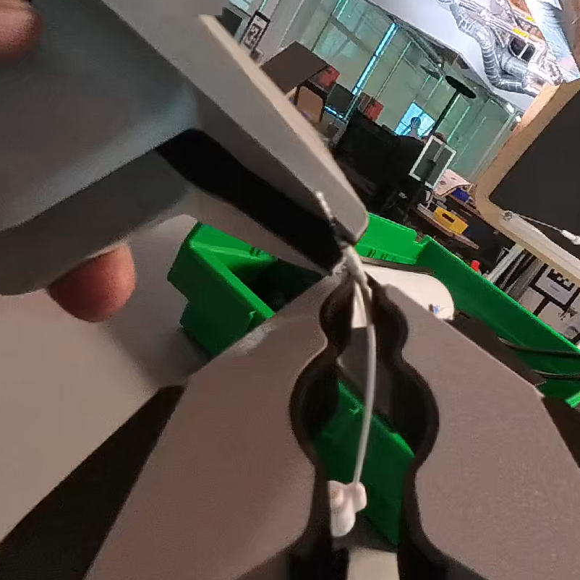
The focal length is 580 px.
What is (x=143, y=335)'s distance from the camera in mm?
331

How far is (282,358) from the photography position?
104mm

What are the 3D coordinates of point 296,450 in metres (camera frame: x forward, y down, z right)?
(0.084, 0.024, 0.002)

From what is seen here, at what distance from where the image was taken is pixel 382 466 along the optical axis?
260 millimetres

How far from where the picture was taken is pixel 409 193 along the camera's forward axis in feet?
14.121

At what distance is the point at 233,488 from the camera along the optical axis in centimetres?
7.9

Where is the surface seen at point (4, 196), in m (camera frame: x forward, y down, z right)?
(0.108, -0.015, -0.047)

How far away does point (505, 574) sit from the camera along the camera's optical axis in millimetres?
63

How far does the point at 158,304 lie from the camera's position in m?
0.374

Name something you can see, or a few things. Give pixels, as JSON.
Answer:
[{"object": "plug", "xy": [342, 508]}, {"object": "cable", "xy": [372, 387]}]

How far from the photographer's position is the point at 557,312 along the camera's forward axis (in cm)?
367.3
